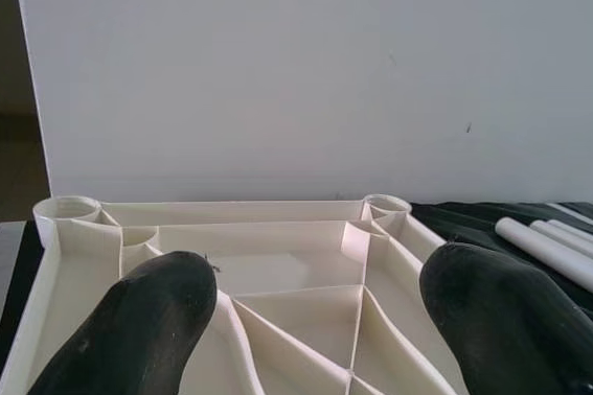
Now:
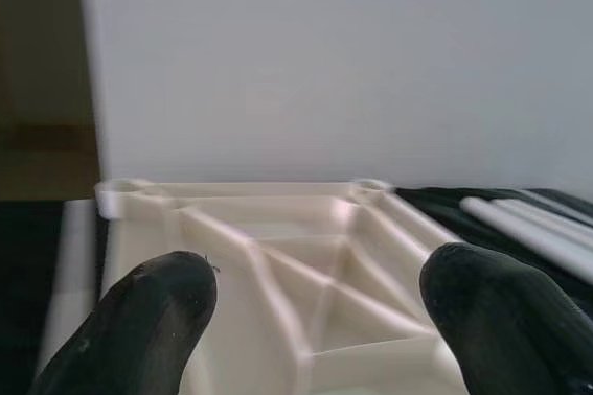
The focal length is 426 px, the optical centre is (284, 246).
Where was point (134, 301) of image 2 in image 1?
on the gripper
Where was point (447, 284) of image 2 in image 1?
on the gripper
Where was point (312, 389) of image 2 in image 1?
out of view
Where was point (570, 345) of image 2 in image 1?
on the gripper
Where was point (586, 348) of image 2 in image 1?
on the gripper
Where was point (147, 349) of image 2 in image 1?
on the gripper
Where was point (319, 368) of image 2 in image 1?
out of view
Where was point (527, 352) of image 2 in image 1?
on the gripper
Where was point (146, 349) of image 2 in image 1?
on the gripper
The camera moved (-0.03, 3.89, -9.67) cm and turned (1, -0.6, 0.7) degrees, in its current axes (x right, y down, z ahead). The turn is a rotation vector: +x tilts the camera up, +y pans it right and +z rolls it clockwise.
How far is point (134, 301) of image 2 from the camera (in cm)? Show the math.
Same point in image 1: it moves with the camera, so can't triangulate
Depth: about 7.0 cm
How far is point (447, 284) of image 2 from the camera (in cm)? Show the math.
Same point in image 1: it moves with the camera, so can't triangulate
Depth: about 9.1 cm
